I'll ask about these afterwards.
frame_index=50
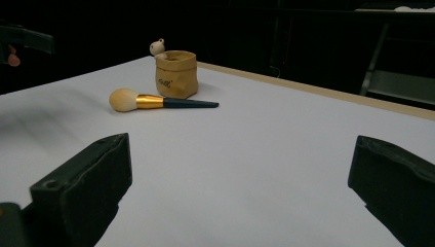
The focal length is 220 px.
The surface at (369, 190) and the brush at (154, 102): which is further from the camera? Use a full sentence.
Of the surface at (369, 190) and the brush at (154, 102), the one farther from the camera is the brush at (154, 102).
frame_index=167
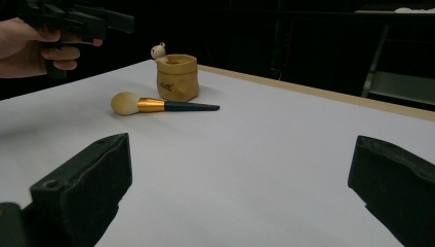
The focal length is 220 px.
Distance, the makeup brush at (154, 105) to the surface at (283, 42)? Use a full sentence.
The straight-line distance between the makeup brush at (154, 105) and the surface at (283, 42) is 63.0 inches.
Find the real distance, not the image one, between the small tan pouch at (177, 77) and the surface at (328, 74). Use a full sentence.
A string stretched from the small tan pouch at (177, 77) to the surface at (328, 74) would measure 50.2 inches.
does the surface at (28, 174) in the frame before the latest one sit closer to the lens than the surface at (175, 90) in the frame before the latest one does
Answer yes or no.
yes
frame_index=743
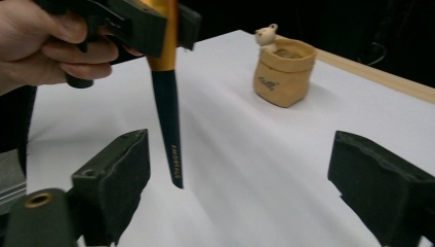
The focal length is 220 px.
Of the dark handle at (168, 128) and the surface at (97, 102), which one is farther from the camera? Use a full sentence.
Comparing the dark handle at (168, 128) and the surface at (97, 102), the more distant object is the surface at (97, 102).
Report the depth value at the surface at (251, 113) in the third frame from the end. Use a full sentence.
The surface at (251, 113) in the third frame from the end is at a depth of 14.9 inches.
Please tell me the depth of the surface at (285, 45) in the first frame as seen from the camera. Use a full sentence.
The surface at (285, 45) in the first frame has a depth from the camera of 68.7 inches.
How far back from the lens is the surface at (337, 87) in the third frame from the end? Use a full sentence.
In camera coordinates, the surface at (337, 87) in the third frame from the end has a depth of 57.7 inches.
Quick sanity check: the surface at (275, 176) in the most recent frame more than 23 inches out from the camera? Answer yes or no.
no
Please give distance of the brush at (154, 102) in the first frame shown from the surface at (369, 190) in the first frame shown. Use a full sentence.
The distance of the brush at (154, 102) in the first frame shown from the surface at (369, 190) in the first frame shown is about 14.3 inches.
